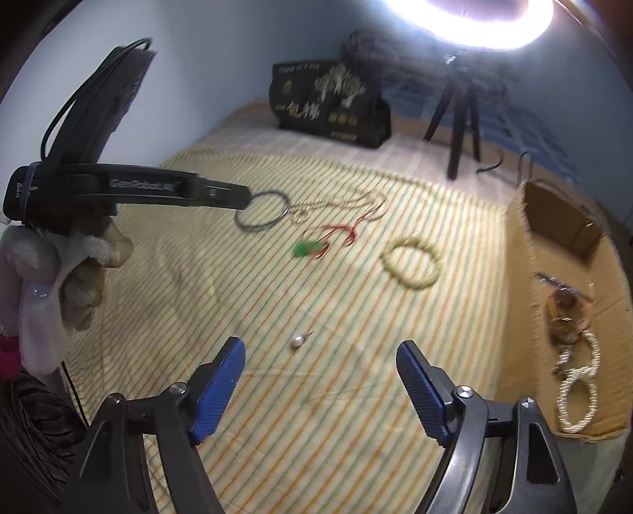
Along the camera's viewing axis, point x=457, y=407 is 6.2cm out.
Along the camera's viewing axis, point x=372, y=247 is 23.1cm out.
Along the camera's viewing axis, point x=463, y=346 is 16.5cm out.
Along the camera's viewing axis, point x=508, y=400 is 11.1cm out.
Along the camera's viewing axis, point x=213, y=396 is 7.2cm out.
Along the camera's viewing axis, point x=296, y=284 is 21.7cm out.
